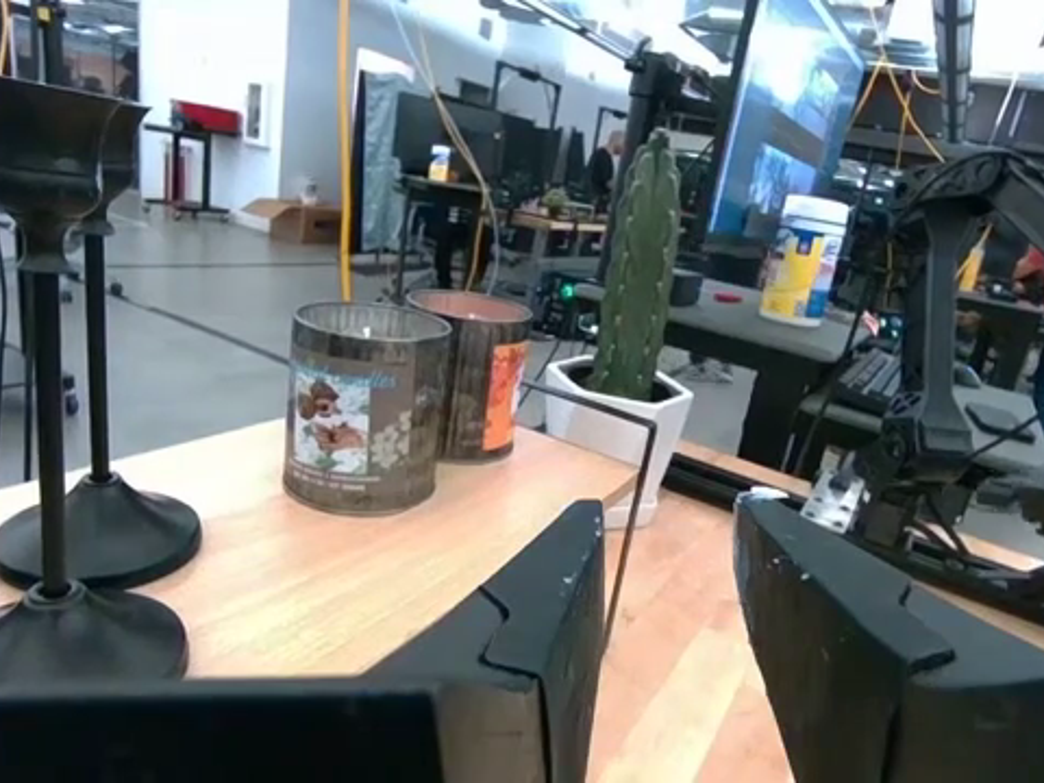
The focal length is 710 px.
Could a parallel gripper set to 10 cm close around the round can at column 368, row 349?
Yes
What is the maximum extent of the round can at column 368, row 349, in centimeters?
I'd say 10.6 cm.
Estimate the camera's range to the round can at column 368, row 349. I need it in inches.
That's 12.3 in.
